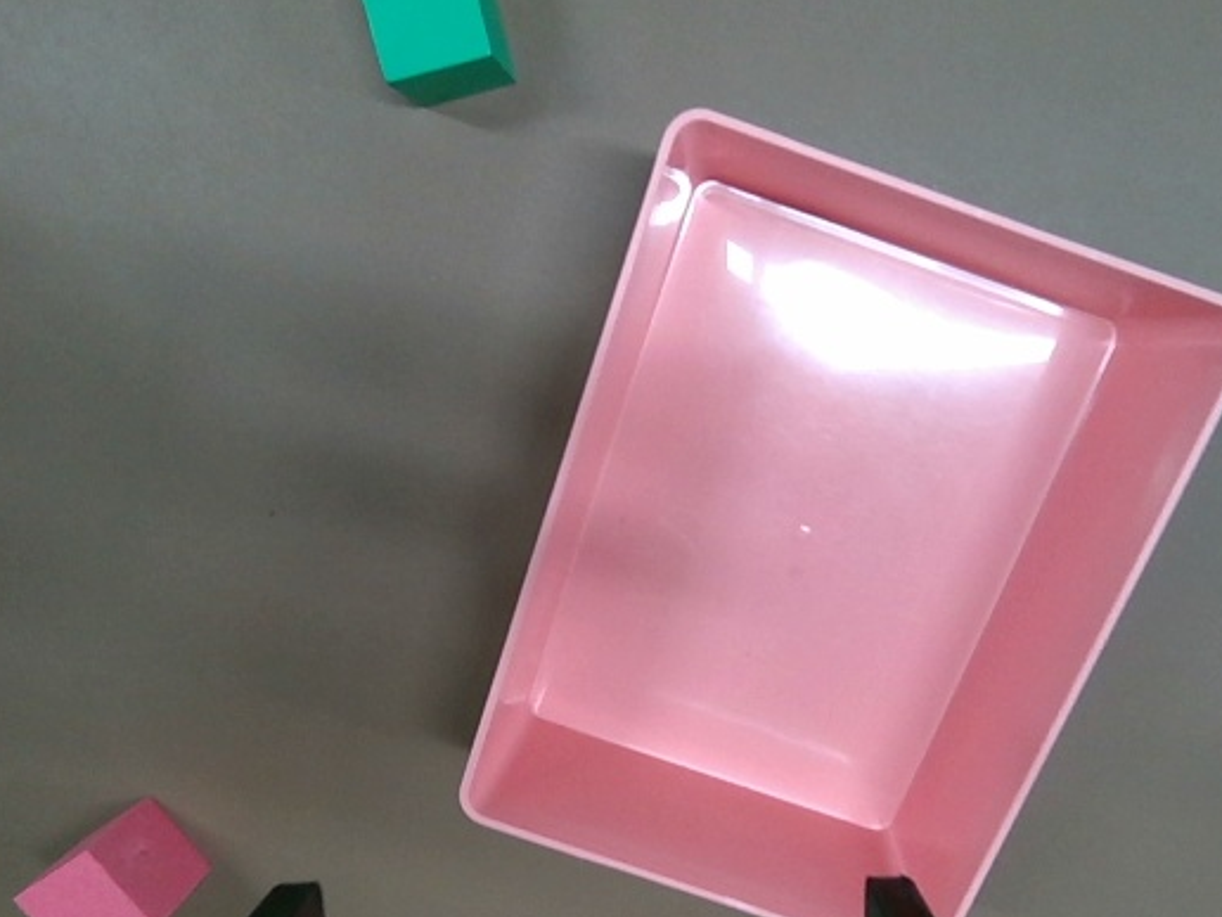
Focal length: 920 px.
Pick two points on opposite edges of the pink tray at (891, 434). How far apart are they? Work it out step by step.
True size ≈ 31.8 cm
Edges: (726, 901), (971, 209)
Apparent size = √((971 − 726)² + (901 − 209)²) = 734 px
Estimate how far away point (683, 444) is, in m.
0.469
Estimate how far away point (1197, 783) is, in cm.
50.0
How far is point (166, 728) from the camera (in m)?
0.536
